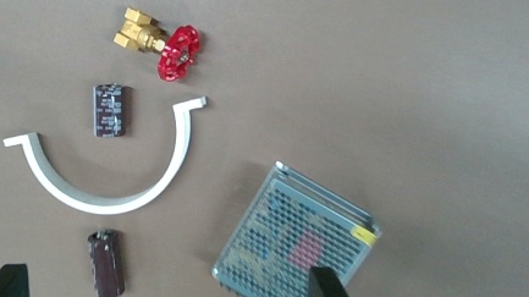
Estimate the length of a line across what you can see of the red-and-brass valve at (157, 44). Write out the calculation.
Actual size ≈ 7.1 cm
Edge pixels: (121, 28), (194, 60)
Size in the image = √((194 − 121)² + (60 − 28)²) = 80 px
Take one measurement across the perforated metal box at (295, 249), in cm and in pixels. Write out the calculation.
Actual size ≈ 10.4 cm
Edge pixels: (242, 217), (347, 280)
Size in the image = √((347 − 242)² + (280 − 217)²) = 122 px
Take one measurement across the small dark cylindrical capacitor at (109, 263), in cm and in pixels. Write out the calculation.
Actual size ≈ 2.8 cm
Edge pixels: (91, 266), (120, 262)
Size in the image = √((120 − 91)² + (266 − 262)²) = 29 px
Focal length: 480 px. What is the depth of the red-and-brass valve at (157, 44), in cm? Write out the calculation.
Distance = focal length × actual size / size in the image = 480 × 7.1 / 80 = 42.6 cm
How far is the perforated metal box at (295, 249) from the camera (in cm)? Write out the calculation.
Distance = focal length × actual size / size in the image = 480 × 10.4 / 122 = 40.9 cm
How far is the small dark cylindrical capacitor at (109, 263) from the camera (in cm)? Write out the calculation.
Distance = focal length × actual size / size in the image = 480 × 2.8 / 29 = 46.3 cm
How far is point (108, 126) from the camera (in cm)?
43.3
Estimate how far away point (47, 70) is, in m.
0.463
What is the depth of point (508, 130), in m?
0.405
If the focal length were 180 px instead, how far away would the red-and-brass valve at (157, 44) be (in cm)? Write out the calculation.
Distance = focal length × actual size / size in the image = 180 × 7.1 / 80 = 16.0 cm
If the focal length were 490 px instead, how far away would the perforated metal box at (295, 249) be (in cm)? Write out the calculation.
Distance = focal length × actual size / size in the image = 490 × 10.4 / 122 = 41.8 cm
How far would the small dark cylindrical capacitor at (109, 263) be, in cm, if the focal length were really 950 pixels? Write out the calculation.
Distance = focal length × actual size / size in the image = 950 × 2.8 / 29 = 91.7 cm
